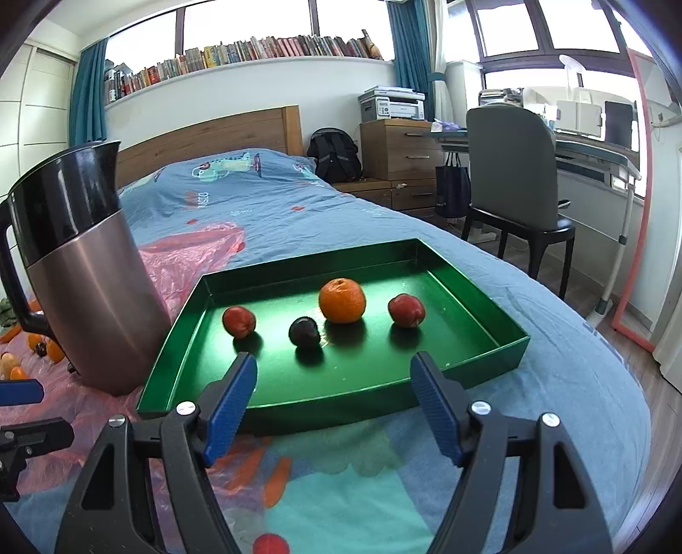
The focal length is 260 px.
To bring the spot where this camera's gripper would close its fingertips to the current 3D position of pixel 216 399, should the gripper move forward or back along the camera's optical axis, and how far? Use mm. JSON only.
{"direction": "back", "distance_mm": 51}

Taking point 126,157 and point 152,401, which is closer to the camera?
point 152,401

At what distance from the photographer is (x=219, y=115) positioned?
1.382 meters

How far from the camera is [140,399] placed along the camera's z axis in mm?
142

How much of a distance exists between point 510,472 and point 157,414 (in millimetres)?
238

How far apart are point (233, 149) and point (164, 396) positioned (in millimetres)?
1723

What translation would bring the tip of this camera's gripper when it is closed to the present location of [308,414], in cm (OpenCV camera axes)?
(-1.6, 4.3, 1.9)

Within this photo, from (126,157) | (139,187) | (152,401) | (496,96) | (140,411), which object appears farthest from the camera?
(126,157)

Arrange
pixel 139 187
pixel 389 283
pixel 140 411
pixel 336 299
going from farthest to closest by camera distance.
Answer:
pixel 139 187, pixel 389 283, pixel 336 299, pixel 140 411

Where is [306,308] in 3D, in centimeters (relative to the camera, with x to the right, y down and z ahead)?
(-2.9, 2.4, 28.2)

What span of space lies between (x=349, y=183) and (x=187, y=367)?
155.6 cm

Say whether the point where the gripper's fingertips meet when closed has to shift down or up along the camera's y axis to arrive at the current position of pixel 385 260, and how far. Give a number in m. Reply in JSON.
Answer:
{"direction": "up", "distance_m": 0.071}

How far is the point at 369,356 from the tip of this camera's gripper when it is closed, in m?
0.091

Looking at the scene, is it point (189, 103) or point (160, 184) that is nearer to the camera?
point (160, 184)

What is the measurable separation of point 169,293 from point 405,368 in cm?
31.3

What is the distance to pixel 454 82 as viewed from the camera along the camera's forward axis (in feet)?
4.553

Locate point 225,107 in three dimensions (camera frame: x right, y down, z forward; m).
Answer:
(-0.731, -1.214, 1.372)

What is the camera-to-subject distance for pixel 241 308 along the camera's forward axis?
0.244 metres

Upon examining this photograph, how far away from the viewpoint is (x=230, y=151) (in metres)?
1.477

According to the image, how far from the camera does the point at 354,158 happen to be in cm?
161.6

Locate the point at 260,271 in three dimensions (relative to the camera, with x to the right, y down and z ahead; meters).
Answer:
(-0.093, -0.019, 0.329)

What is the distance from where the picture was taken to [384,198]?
1613 millimetres

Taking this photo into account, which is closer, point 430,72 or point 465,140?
point 465,140

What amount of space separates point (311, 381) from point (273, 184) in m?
1.176

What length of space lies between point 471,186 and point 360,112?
1.195m

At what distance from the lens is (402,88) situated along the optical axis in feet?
4.616

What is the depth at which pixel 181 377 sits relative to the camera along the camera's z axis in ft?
0.669
